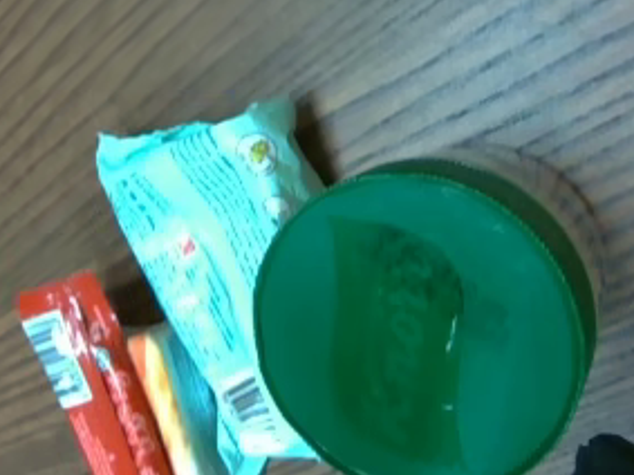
Q1. At what distance from the camera does the spot at pixel (574, 357) appear?
(A) 134 mm
(B) 239 mm
A1. (A) 134 mm

Q2. If you measured straight from the spot at pixel (608, 202) to the spot at pixel (36, 339) with a ruler, what would you get?
(A) 105 mm
(B) 183 mm
A2. (B) 183 mm

Q3. If I'm looking through this camera, how far away is the spot at pixel (485, 229)?
(A) 364 mm
(B) 136 mm
(C) 223 mm
A3. (B) 136 mm

Q4. Could you estimate how far the spot at pixel (290, 346) is from the camera?
(A) 80 mm
(B) 23 mm
(C) 152 mm
(D) 43 mm
A4. (C) 152 mm

Q5. If you stretched a string from the spot at pixel (314, 84) straight to the spot at pixel (485, 229), how long would it be?
(A) 56 mm
(B) 111 mm
(C) 28 mm
A5. (B) 111 mm

